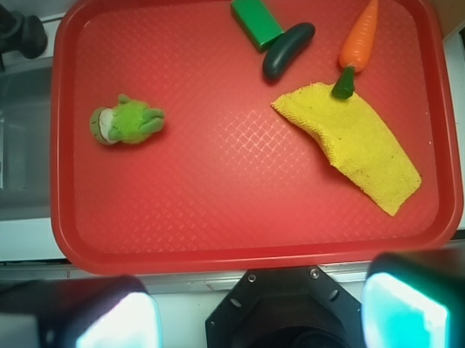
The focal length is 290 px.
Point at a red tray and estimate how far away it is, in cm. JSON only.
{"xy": [79, 242], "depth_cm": 27.6}
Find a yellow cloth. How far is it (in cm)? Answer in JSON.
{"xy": [359, 141], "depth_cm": 26.4}
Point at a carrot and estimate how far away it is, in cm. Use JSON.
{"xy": [361, 35], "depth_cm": 27.2}
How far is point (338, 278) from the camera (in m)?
0.286
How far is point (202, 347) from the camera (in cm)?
28.0
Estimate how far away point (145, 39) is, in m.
0.293
